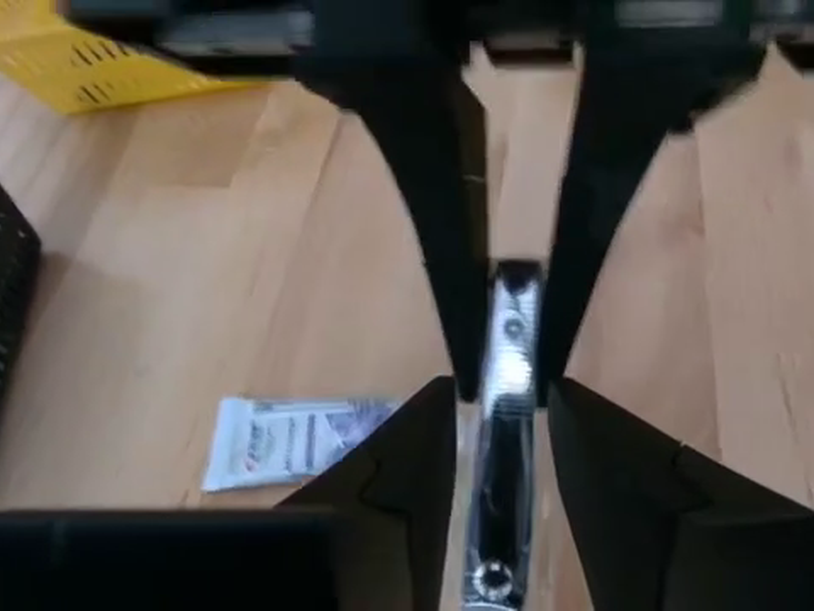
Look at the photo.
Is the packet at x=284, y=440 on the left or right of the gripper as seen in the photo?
I'm going with left.

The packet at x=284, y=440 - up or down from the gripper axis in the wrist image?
Nudge it down.

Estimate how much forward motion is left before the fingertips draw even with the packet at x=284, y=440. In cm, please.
Estimated 7.5cm.

